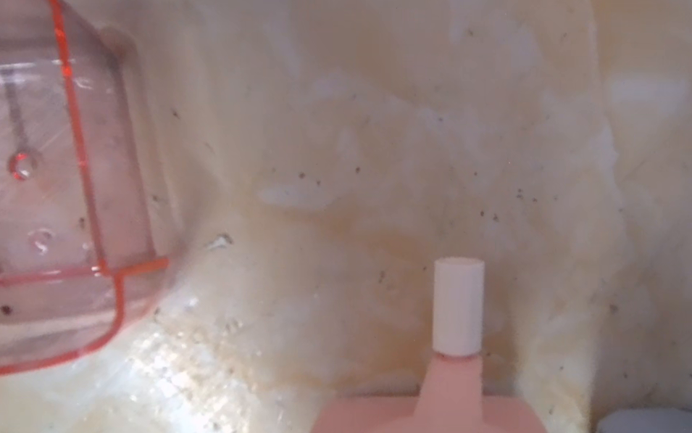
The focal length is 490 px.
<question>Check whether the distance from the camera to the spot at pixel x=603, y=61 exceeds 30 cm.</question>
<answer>nope</answer>
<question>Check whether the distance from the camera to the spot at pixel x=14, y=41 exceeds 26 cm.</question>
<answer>nope</answer>
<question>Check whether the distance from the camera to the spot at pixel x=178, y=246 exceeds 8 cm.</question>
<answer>yep</answer>
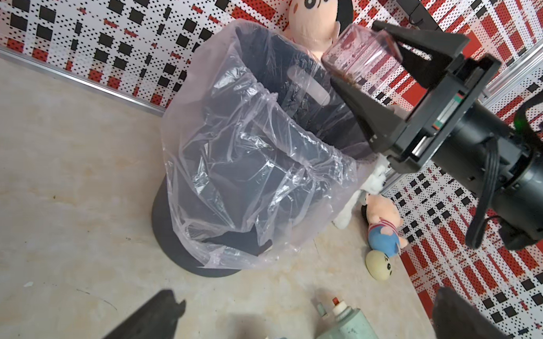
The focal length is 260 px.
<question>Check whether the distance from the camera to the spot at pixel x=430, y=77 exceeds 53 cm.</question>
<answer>nope</answer>
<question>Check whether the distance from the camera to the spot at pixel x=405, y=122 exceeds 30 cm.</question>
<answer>nope</answer>
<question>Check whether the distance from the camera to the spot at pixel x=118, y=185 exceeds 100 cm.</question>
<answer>nope</answer>
